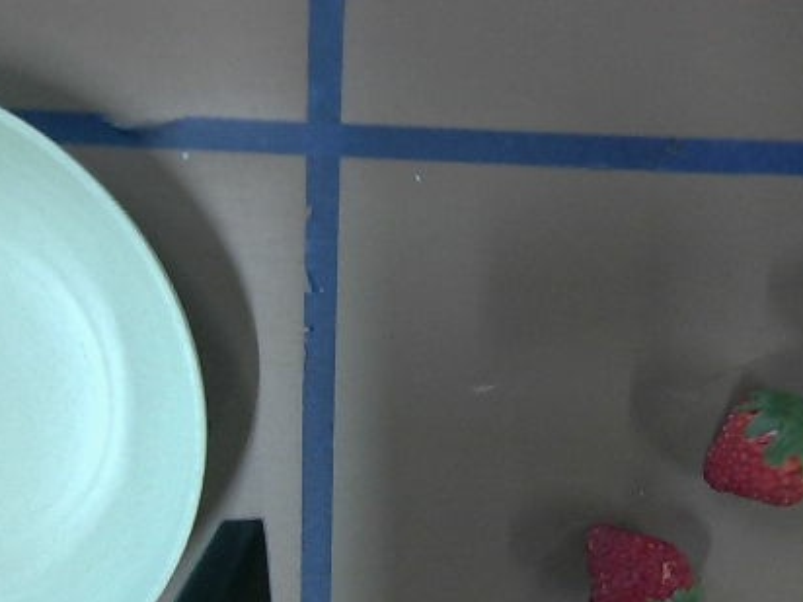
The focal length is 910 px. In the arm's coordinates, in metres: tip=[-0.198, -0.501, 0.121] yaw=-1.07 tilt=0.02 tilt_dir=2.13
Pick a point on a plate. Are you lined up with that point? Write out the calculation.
Plate: at (22, 421)
Where the gripper would land: (527, 368)
Offset right in the image ≈ -0.154 m
Offset up in the image ≈ -0.014 m
Image right, in the arm's axes = (cos(yaw), sin(yaw)) = (cos(-1.07), sin(-1.07)) = (0.480, -0.877)
Image up, in the arm's axes = (-sin(yaw), cos(yaw)) = (0.877, 0.480)
Move = offset right · image right + offset up · image up = -0.154 · (0.480, -0.877) + (-0.014) · (0.877, 0.480) = (-0.086, 0.128) m
Target = tip + move = (-0.198, -0.501) + (-0.086, 0.128) = (-0.284, -0.373) m
Length of the move = √((-0.086)² + 0.128²) = 0.154 m
Lined up (within 0.02 m)? 0.154 ≥ 0.02, so no
